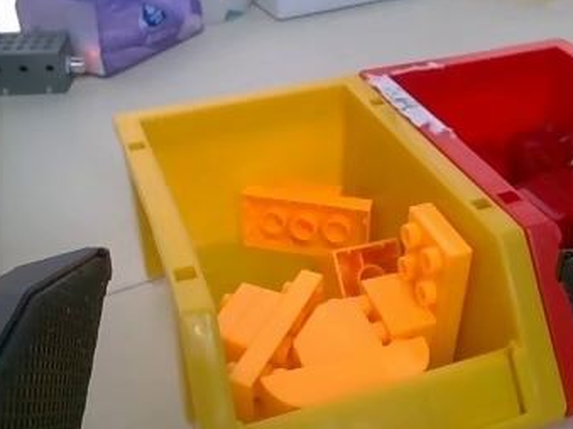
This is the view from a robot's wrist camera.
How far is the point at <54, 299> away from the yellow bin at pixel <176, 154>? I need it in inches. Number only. 9.0
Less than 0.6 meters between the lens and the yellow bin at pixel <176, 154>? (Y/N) Y.
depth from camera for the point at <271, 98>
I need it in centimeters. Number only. 31.0
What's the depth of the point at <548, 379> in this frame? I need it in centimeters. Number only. 21.5
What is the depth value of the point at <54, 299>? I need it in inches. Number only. 3.2
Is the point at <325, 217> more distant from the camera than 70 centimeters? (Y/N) N.
